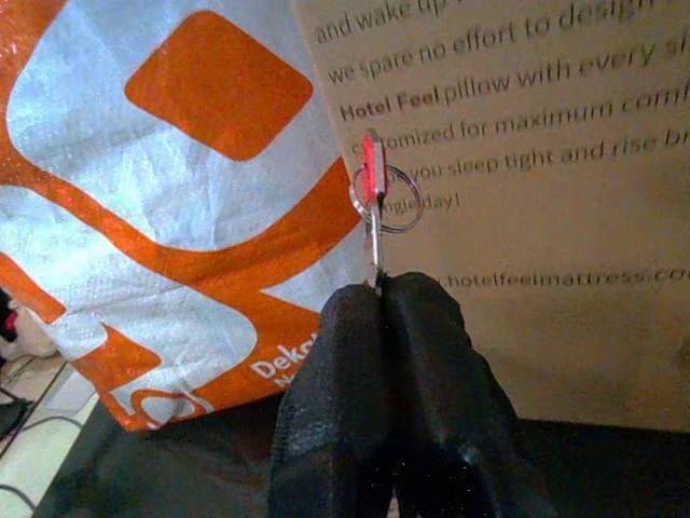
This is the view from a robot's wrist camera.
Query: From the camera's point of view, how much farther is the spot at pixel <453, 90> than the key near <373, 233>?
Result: approx. 4.6 centimetres
